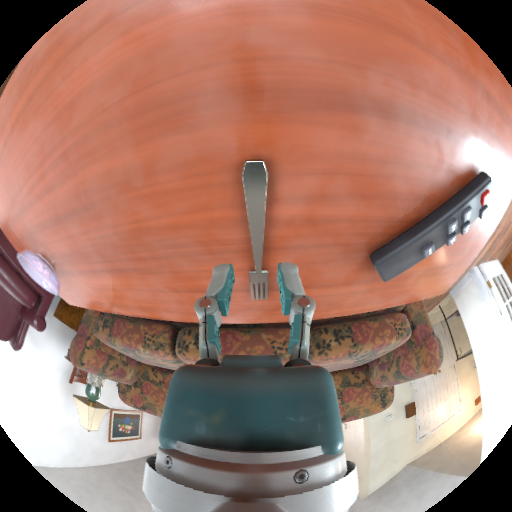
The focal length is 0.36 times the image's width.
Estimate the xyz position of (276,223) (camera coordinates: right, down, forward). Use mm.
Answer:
(18, -28, 156)

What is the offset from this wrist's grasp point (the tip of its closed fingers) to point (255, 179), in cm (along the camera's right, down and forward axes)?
(0.0, -7.0, 0.2)

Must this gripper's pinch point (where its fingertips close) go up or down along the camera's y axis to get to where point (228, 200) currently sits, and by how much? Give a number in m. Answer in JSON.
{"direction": "up", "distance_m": 0.060}

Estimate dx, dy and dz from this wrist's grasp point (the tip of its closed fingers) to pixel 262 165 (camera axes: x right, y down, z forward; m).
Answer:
(0.005, -0.077, -0.006)

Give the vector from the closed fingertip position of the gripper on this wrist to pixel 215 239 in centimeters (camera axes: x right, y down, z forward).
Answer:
(-3.8, -3.2, 5.1)

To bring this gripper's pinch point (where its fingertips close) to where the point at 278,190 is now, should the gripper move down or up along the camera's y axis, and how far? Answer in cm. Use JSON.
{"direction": "up", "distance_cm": 6.6}

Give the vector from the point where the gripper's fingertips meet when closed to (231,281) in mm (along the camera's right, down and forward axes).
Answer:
(-16, 0, 1)

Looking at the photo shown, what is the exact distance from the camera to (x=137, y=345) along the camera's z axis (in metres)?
0.641

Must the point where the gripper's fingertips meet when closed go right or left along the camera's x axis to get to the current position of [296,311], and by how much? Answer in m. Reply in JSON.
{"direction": "right", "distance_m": 0.021}

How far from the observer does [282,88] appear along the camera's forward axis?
0.254 ft

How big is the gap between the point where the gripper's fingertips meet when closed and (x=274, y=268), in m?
0.085

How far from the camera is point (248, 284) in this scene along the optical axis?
0.226 m

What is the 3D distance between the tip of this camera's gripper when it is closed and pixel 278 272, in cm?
1.6

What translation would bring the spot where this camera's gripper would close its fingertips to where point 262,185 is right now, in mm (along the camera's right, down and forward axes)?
(5, -67, 6)

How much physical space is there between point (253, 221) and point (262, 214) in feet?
0.033

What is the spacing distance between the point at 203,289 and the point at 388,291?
0.958 feet

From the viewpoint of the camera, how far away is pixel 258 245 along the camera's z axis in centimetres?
16.9

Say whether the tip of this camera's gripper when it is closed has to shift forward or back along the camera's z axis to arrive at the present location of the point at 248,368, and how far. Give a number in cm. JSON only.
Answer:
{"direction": "back", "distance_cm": 6.4}

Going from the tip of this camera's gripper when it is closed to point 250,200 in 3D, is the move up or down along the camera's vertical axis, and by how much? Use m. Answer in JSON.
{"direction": "up", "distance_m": 0.058}
